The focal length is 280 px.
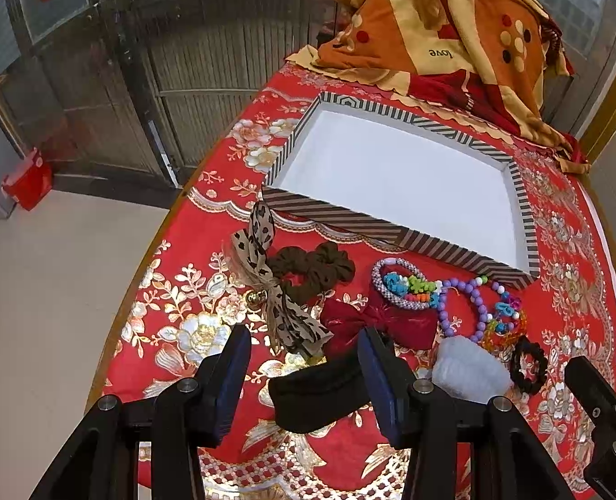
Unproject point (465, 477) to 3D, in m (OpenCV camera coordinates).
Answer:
(0.151, 0.209, 0.163)

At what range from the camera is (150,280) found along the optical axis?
0.24m

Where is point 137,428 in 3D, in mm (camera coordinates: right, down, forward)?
(-51, 52, 59)

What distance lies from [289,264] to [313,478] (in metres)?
0.19

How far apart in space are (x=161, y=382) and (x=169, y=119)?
1171mm

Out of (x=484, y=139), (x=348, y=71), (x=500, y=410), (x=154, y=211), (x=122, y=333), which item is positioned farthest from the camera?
(x=154, y=211)

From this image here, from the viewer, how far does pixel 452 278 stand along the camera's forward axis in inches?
10.58

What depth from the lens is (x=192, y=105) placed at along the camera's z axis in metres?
0.95

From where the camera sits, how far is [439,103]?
1.484 feet

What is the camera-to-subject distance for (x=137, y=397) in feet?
0.63

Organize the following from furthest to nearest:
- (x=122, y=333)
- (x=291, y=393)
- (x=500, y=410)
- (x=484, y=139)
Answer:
(x=484, y=139), (x=122, y=333), (x=291, y=393), (x=500, y=410)

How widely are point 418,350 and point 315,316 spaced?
101mm

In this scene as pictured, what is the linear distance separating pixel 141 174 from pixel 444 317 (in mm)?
1570

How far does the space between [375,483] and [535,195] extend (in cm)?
49.0

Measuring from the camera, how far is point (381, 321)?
0.741 feet

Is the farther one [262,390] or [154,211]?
[154,211]

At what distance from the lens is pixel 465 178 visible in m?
0.35

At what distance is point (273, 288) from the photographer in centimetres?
23.7

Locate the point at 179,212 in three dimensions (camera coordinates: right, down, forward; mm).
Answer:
(-141, -42, 283)

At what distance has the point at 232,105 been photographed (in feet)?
3.03

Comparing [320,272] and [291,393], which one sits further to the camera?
[320,272]

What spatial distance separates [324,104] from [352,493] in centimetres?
49.0
